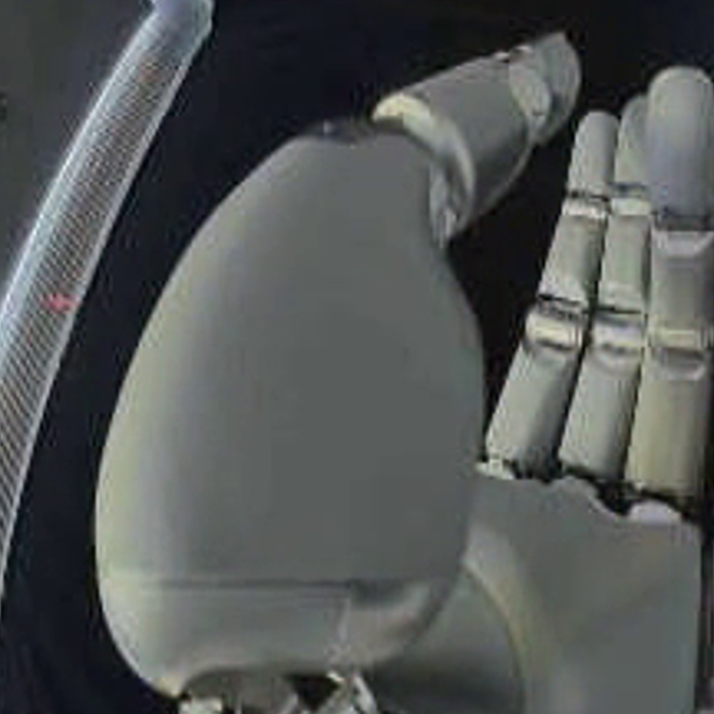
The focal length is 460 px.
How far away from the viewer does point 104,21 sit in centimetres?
130.2

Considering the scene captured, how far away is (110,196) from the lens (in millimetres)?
1427

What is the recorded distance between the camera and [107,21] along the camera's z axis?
1.311 m

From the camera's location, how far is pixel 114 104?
137.3 centimetres

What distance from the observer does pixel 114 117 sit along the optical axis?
1380 mm
